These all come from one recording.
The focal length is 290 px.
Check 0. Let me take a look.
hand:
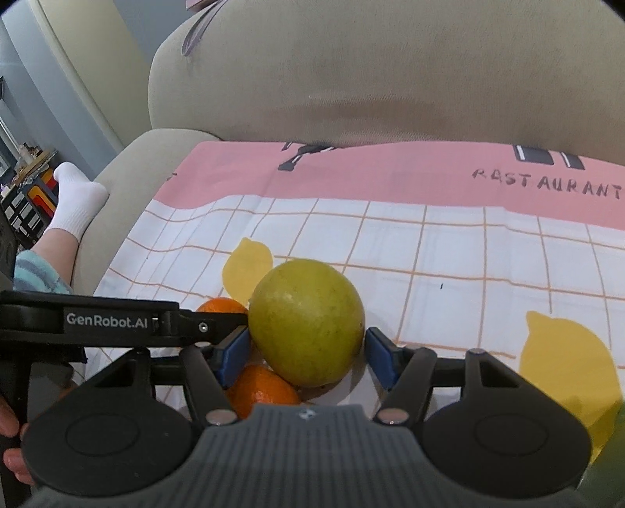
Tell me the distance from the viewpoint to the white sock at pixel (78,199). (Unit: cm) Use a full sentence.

From the lens, the white sock at pixel (78,199) is about 34.7 centimeters away.

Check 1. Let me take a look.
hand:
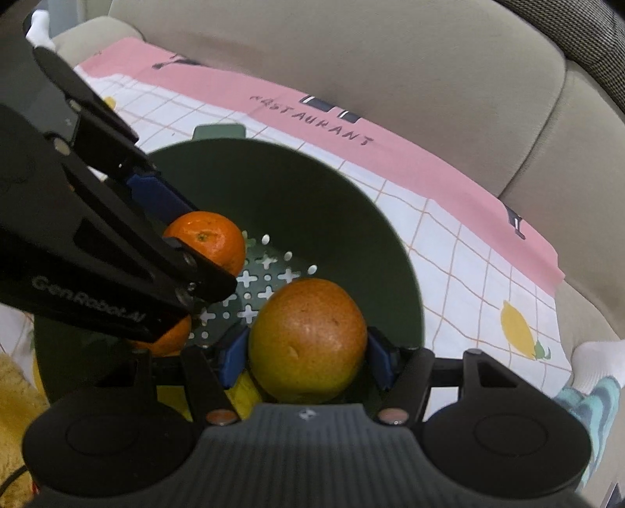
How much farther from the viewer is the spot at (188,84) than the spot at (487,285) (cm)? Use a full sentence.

The offset in depth of the spot at (188,84) relative to the spot at (487,285) is 7.2 centimeters.

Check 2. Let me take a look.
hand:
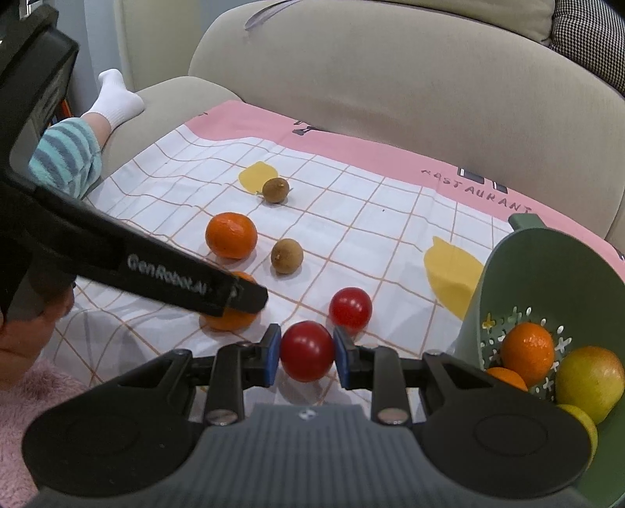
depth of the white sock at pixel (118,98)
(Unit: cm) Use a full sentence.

From the lens, the white sock at pixel (118,98) is about 38.6 centimeters away.

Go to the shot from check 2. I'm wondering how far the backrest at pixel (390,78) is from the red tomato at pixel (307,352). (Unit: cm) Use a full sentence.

Going straight from the red tomato at pixel (307,352) to the backrest at pixel (390,78) covers 45.0 centimeters.

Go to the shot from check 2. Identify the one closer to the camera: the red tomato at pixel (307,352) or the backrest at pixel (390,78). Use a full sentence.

Comparing the red tomato at pixel (307,352) and the backrest at pixel (390,78), the smaller distance from the camera belongs to the red tomato.

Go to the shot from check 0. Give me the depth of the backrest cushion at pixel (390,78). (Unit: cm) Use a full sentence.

The camera depth at the backrest cushion at pixel (390,78) is 27.4 centimeters.

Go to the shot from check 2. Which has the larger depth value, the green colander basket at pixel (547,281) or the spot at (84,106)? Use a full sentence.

Of the green colander basket at pixel (547,281) and the spot at (84,106), the one with the larger depth is the spot at (84,106).

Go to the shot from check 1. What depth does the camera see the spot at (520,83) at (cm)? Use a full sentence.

The estimated depth of the spot at (520,83) from the camera is 25.5 centimeters.

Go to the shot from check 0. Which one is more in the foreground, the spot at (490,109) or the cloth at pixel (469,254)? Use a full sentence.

Of the two, the spot at (490,109) and the cloth at pixel (469,254), the one nearest the camera is the cloth at pixel (469,254).

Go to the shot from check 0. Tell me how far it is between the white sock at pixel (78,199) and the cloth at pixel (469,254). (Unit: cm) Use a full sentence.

The direct distance between the white sock at pixel (78,199) and the cloth at pixel (469,254) works out to 50.5 centimeters.

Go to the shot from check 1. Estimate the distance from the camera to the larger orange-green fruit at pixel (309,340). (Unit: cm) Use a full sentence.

The larger orange-green fruit at pixel (309,340) is at a depth of 11.1 centimeters.

